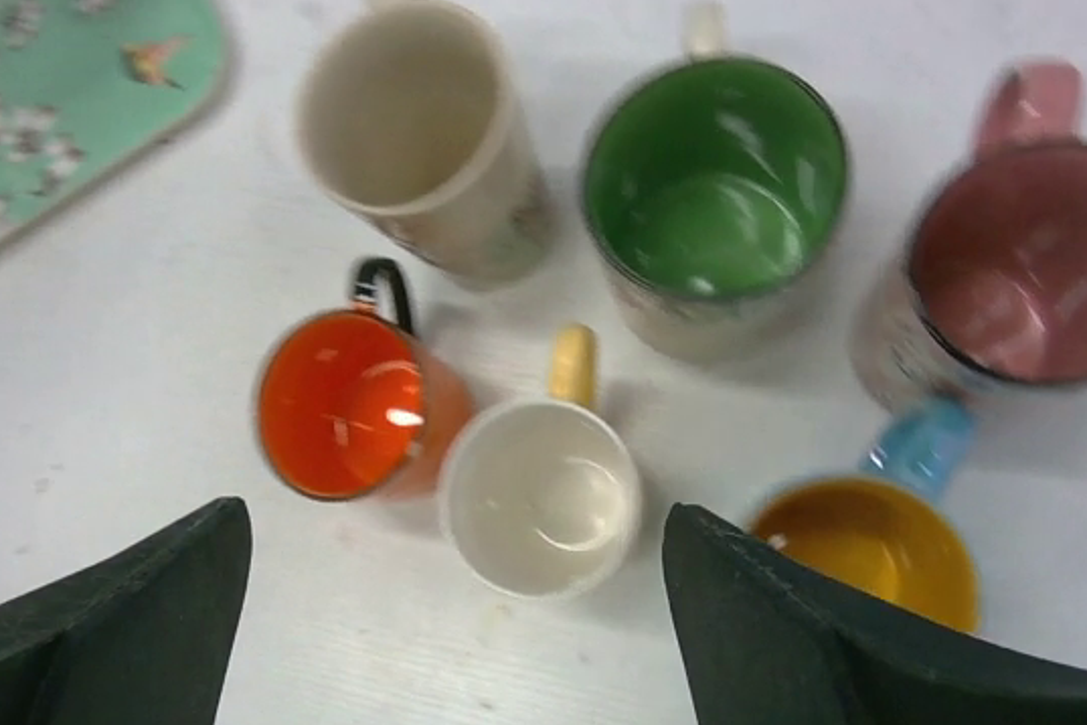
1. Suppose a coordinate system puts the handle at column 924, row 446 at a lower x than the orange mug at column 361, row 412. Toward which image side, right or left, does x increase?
left
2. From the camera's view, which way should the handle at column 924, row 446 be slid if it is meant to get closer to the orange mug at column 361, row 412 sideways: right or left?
left
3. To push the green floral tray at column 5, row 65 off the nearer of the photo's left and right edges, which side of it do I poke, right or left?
right
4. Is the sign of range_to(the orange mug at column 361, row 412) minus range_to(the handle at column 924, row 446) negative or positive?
positive
